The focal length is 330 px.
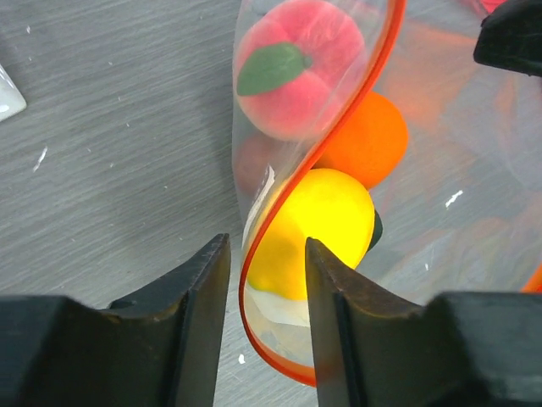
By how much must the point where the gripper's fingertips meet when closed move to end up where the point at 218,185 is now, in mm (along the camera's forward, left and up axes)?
(190, 51, 37)

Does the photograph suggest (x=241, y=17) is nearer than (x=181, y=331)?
No

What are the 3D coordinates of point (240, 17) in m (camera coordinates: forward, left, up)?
(0.357, 0.034, 0.203)

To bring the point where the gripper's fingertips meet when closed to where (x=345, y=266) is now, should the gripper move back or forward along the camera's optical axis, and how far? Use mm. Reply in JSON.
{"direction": "back", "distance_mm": 44}

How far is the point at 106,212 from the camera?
31.3 cm

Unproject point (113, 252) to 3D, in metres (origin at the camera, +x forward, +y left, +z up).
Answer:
(0.313, 0.149, -0.045)

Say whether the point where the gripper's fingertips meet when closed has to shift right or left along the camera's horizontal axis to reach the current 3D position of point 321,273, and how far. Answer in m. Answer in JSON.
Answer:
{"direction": "right", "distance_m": 0.017}

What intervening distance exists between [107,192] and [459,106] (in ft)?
1.39

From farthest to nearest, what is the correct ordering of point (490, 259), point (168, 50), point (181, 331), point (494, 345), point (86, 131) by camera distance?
point (490, 259) > point (168, 50) > point (86, 131) > point (181, 331) > point (494, 345)

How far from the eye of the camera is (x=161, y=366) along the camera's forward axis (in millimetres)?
61

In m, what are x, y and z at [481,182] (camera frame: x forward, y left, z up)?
(0.416, -0.266, 0.028)

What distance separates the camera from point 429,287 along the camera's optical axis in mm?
389

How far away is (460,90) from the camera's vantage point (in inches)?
16.48

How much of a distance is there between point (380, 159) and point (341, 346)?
18.8 cm

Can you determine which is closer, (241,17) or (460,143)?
(241,17)

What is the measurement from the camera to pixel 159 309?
6.8cm

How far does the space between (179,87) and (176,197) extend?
0.11m

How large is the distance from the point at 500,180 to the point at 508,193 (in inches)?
0.84

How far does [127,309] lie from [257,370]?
0.31 meters

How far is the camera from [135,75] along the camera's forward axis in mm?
328

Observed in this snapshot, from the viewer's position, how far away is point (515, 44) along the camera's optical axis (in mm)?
95

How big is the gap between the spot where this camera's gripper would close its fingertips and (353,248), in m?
0.06

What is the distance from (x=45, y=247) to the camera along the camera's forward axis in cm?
30.0

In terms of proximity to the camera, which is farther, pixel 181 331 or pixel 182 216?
pixel 182 216

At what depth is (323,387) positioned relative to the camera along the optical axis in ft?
0.31

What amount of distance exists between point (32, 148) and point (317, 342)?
0.32 metres

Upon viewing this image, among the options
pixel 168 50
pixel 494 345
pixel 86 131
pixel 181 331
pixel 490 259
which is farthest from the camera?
pixel 490 259
